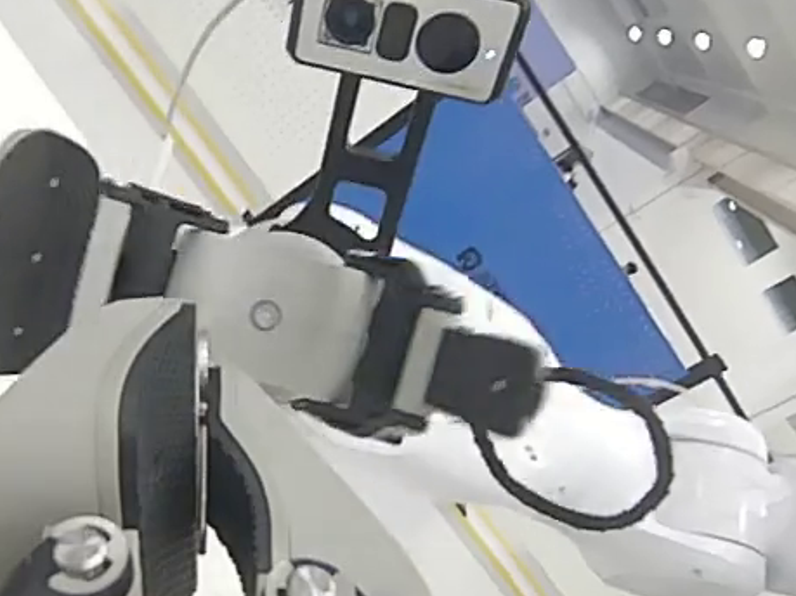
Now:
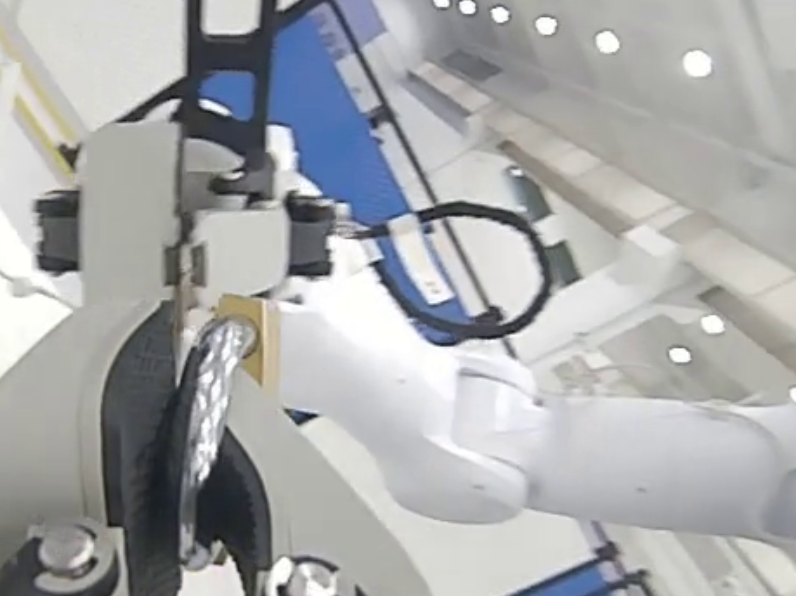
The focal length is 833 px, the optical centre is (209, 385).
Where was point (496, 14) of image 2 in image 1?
[699, 41]
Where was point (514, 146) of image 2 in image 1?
[727, 178]
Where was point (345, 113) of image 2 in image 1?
[535, 160]
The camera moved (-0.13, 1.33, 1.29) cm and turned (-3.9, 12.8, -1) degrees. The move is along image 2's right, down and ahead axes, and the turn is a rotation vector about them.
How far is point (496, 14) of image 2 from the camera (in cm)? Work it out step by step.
Same point in image 1: (699, 41)
Lens distortion: too large to triangulate
Depth ≈ 873.2 cm
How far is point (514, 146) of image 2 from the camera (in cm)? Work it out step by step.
Same point in image 1: (727, 178)
Lens distortion: too large to triangulate
Depth ≈ 826.6 cm
